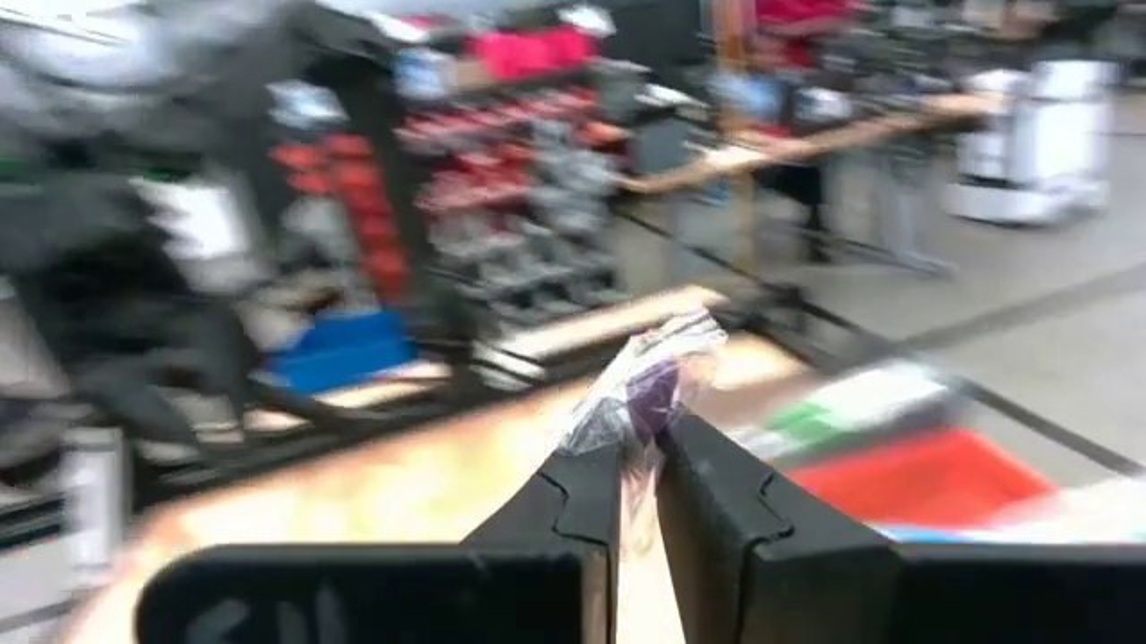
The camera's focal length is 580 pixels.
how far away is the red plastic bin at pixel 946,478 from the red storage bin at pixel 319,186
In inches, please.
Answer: Just about 99.3 inches.
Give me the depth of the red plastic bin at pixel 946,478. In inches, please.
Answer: Close to 16.3 inches.
